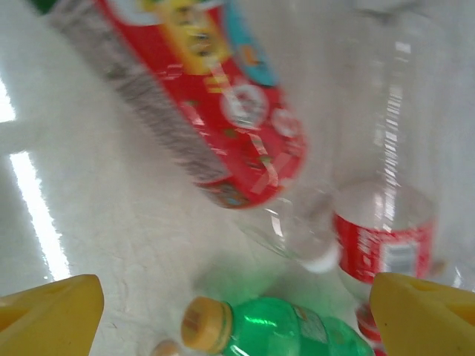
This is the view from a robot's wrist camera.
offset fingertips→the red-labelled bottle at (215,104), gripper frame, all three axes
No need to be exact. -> left: 1 centimeter, up: 5 centimeters, forward: 4 centimeters
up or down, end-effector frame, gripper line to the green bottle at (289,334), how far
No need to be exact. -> down: 10 centimeters
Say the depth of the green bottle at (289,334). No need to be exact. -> approximately 19 centimeters
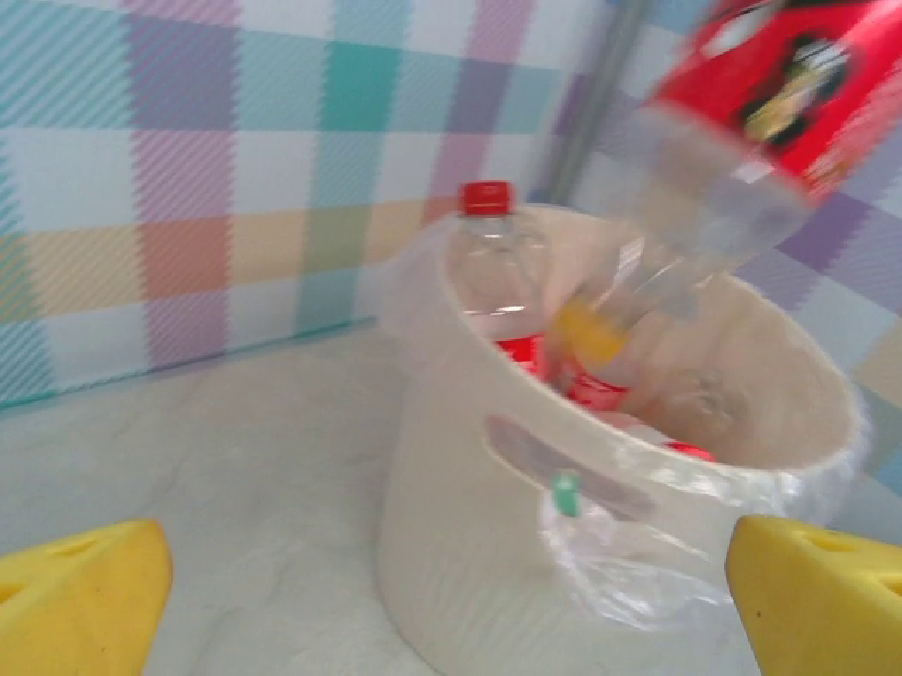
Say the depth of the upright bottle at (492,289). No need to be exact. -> approximately 34 centimeters
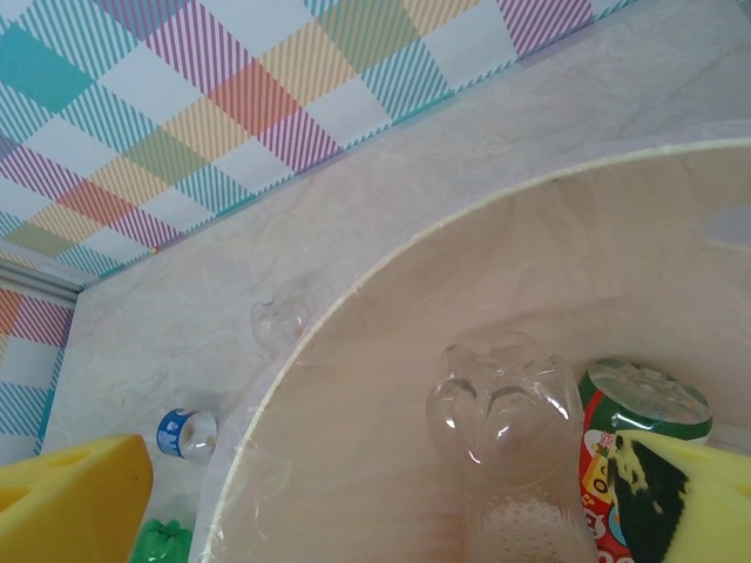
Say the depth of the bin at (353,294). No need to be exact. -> approximately 17 centimeters
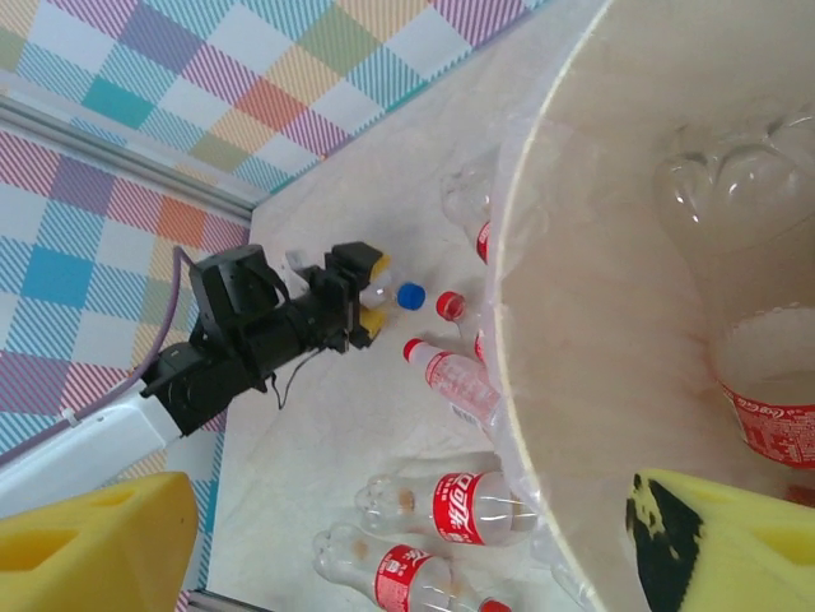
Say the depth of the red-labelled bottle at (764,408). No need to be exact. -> approximately 23 centimeters
